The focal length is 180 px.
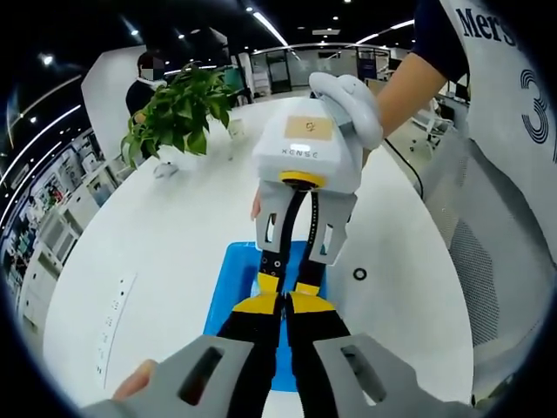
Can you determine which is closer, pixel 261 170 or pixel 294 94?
pixel 261 170

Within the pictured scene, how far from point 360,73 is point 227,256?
6.171 metres

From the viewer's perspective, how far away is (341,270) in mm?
236

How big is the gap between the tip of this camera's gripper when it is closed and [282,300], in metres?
0.006

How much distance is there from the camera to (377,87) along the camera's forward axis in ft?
11.739

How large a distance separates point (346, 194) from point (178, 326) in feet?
0.906

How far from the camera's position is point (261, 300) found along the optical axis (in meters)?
0.099

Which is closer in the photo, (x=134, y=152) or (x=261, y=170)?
(x=261, y=170)

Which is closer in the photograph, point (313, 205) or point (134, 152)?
point (313, 205)

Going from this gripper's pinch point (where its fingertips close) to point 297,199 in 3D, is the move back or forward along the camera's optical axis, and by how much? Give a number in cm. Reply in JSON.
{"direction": "forward", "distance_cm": 4.6}

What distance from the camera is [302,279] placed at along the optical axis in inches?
6.04

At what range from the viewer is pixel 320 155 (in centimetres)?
8.8

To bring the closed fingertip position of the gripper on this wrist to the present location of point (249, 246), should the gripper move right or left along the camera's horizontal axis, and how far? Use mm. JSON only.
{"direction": "left", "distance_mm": 46}

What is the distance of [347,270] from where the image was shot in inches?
9.21

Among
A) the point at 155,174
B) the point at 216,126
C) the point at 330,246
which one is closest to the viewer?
the point at 330,246

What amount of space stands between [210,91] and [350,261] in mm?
540

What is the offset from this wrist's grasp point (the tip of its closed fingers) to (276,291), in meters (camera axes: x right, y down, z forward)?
(-0.009, 0.016, 0.042)

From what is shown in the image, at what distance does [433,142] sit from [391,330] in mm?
3366

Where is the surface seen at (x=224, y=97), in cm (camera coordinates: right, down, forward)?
(-16.4, -32.1, 43.8)

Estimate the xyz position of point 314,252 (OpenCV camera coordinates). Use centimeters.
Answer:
(2.8, 3.6, 15.3)

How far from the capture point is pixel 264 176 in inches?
4.54

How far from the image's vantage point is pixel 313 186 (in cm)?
10.8

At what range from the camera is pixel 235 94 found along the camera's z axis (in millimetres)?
1437

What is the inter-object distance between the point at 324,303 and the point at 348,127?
0.102m

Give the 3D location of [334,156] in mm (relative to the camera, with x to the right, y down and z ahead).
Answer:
(26, -27, 88)

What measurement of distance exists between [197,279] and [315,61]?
654.6 centimetres

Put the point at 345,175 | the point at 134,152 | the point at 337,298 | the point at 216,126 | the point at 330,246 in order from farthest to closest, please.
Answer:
the point at 216,126, the point at 134,152, the point at 337,298, the point at 330,246, the point at 345,175
